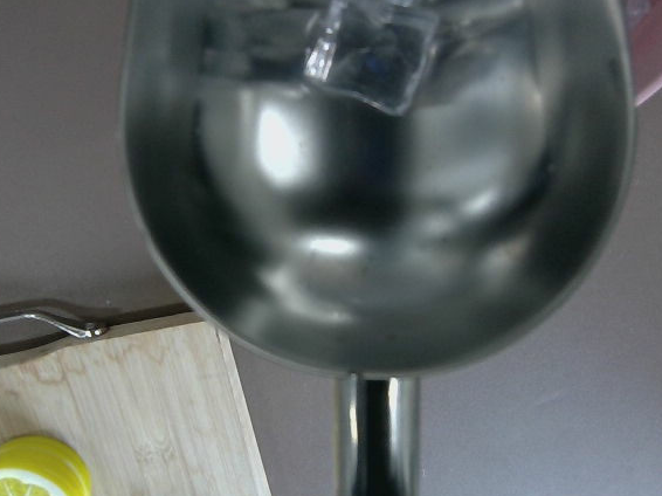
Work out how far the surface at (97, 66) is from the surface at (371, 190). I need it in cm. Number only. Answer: 17.9
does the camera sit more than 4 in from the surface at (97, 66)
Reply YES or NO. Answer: YES
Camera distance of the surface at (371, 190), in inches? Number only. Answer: 5.4
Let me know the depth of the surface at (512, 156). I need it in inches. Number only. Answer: 5.5
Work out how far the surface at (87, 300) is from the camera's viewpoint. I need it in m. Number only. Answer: 0.286
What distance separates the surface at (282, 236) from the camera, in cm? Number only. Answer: 13.4
